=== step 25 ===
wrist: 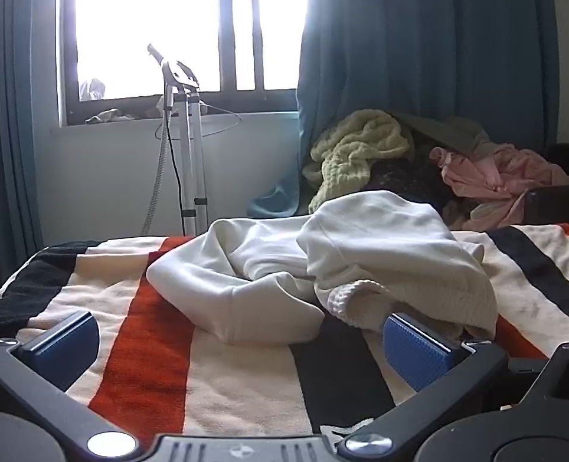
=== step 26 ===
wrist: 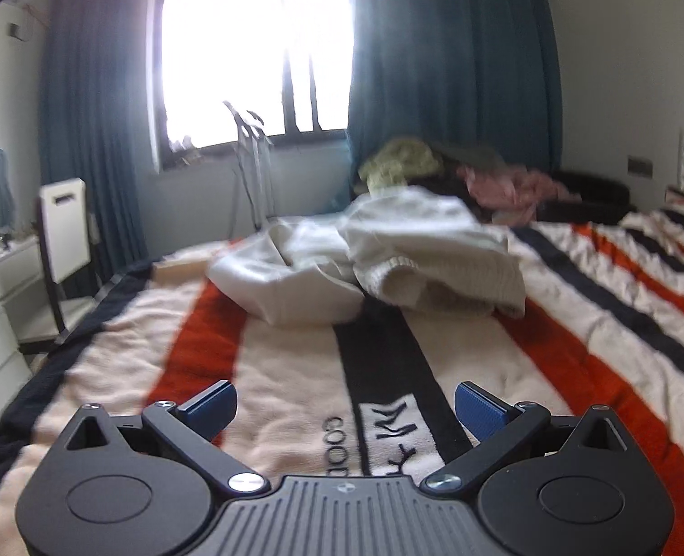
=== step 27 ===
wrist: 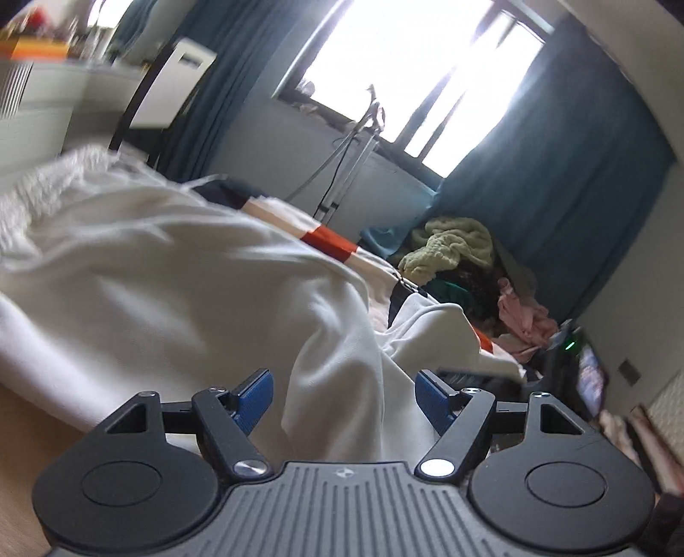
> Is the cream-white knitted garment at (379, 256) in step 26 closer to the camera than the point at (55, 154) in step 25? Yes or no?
yes
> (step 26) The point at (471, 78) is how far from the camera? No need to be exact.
1.6m
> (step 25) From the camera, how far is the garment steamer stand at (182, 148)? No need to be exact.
1.8m
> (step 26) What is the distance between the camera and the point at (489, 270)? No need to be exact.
0.4m
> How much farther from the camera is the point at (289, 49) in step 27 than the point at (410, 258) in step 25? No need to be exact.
0.9m
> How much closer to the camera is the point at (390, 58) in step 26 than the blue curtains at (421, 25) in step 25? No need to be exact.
0.3m
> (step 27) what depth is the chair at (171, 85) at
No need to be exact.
0.9m
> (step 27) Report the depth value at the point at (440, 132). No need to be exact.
1.7m
